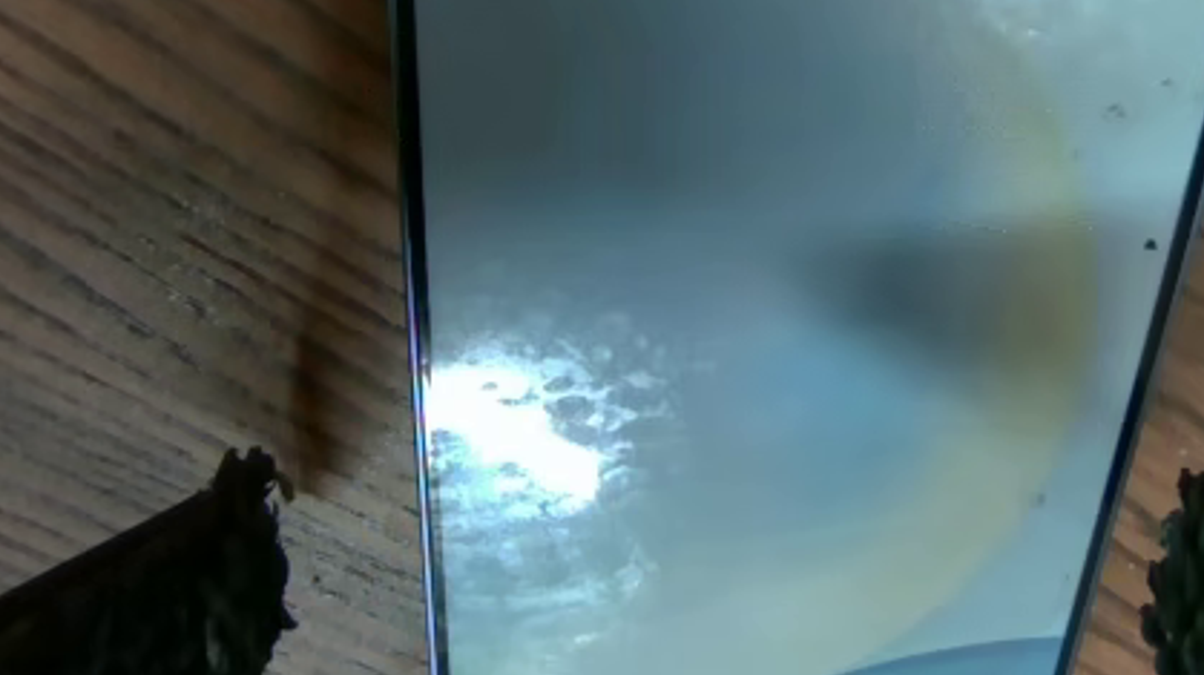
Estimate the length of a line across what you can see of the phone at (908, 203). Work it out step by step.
Physical size ≈ 8.2 cm
Edges: (406, 203), (1202, 203)
Size in the image = 1202 - 406 = 796 px
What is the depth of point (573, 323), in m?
0.096
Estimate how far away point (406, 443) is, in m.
0.104
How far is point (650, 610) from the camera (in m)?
0.110
